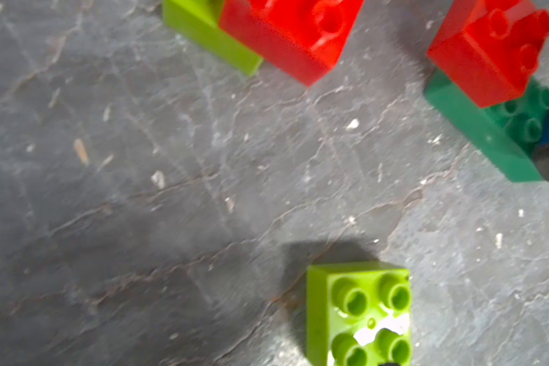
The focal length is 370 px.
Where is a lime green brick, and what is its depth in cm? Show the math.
Pixel: (356, 293)
Edge pixels: (306, 323), (410, 321)
Size in the image = √((410 - 306)² + (323 - 321)²) = 104 px
Real size ≈ 3.5 cm
Distance from the camera = focal length · real size / size in the image = 370 · 3.5 / 104 = 12.5 cm
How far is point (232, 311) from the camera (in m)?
0.122
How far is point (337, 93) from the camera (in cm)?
14.1
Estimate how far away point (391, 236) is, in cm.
14.8
